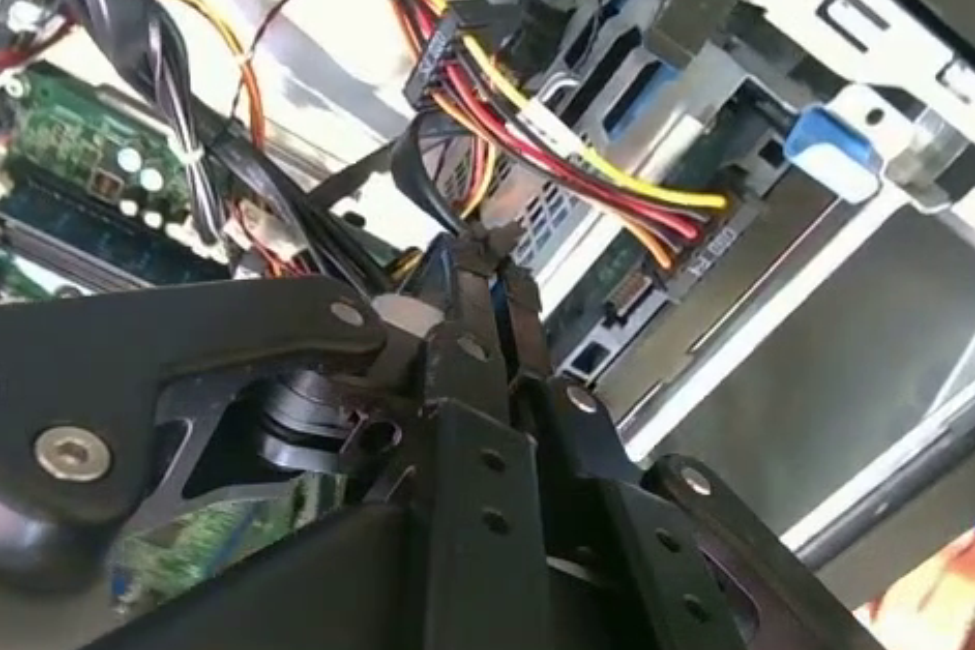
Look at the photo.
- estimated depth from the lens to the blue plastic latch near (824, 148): 14.1 centimeters
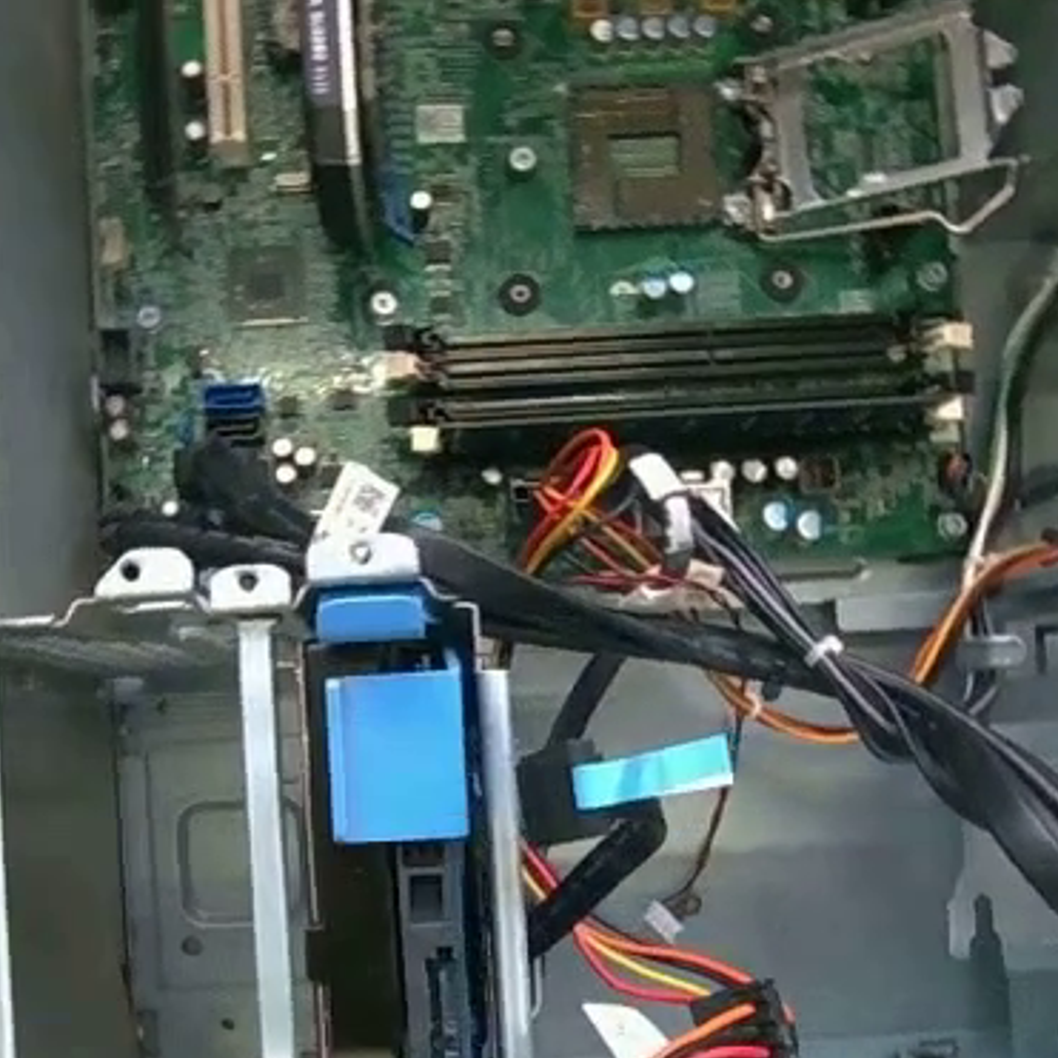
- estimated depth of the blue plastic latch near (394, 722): 17.7 centimeters
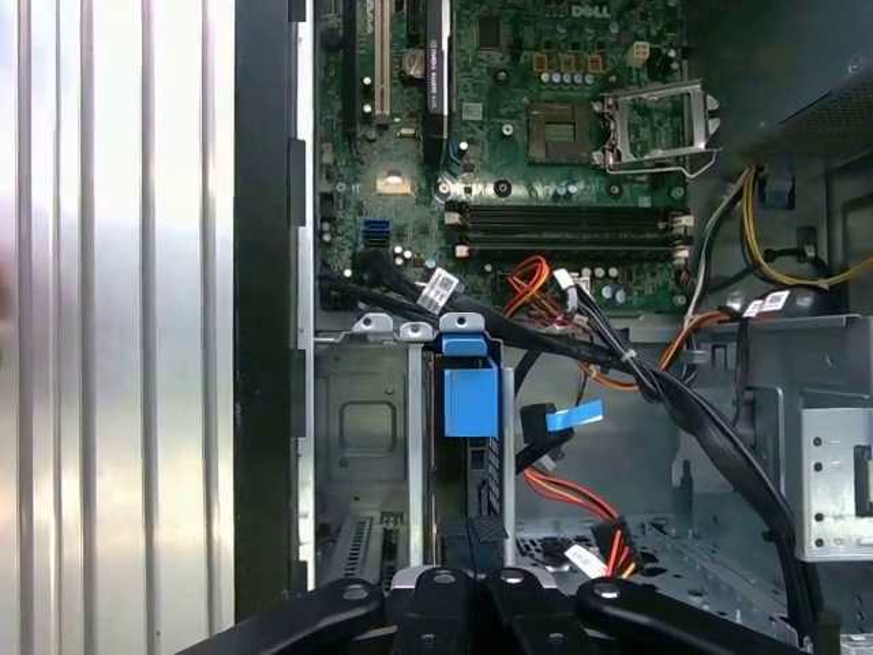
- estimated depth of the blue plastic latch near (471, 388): 21.0 centimeters
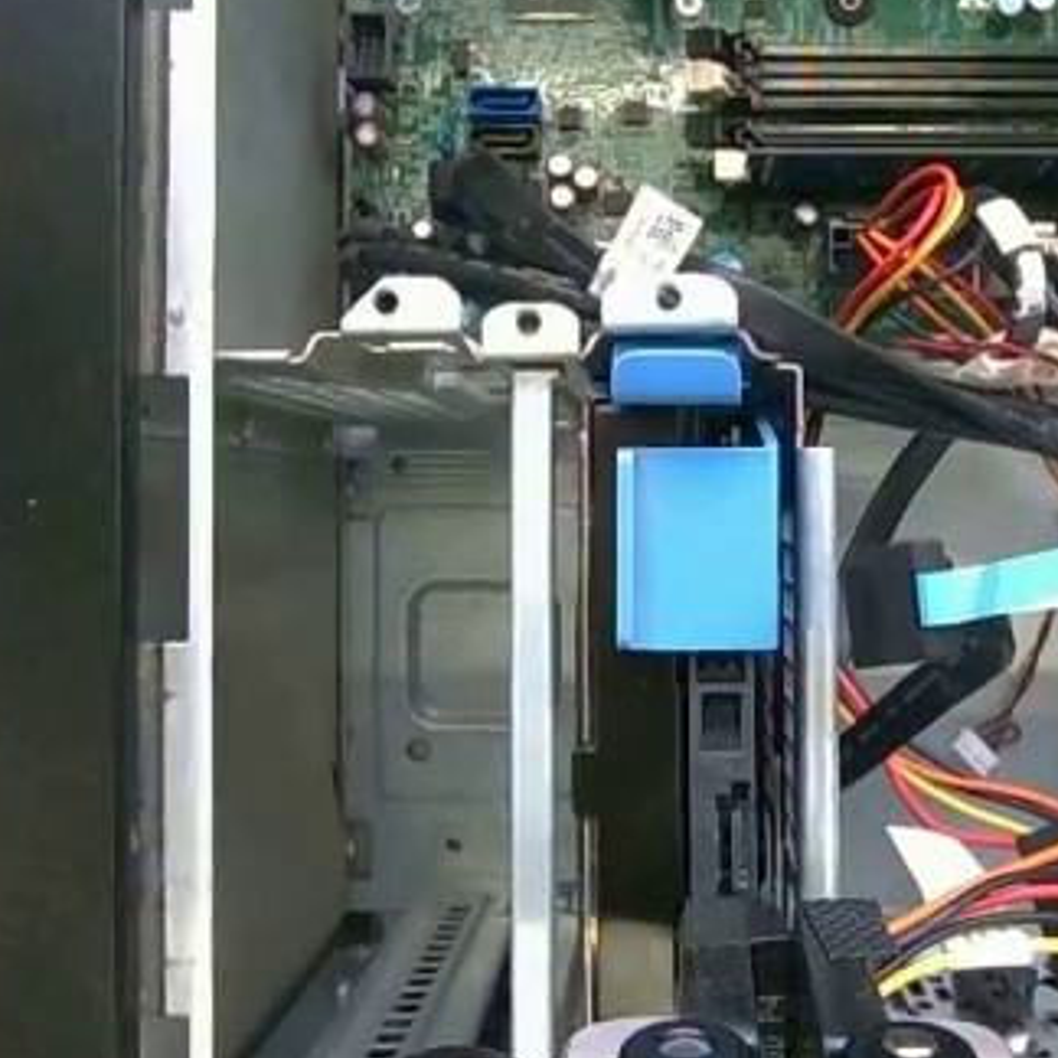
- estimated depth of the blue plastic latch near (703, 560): 16.6 centimeters
